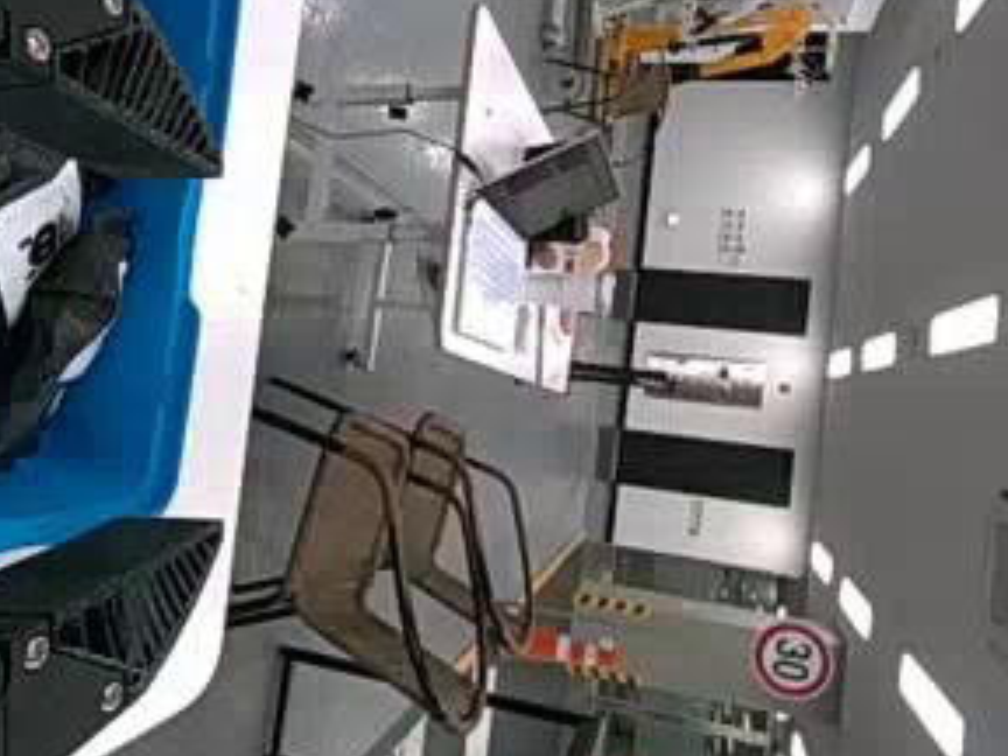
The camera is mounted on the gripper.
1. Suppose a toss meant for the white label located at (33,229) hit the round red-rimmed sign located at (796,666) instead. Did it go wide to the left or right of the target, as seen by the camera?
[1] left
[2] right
[2] right
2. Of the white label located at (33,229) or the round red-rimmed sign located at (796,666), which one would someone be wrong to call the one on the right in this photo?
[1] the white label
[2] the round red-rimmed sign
[1] the white label
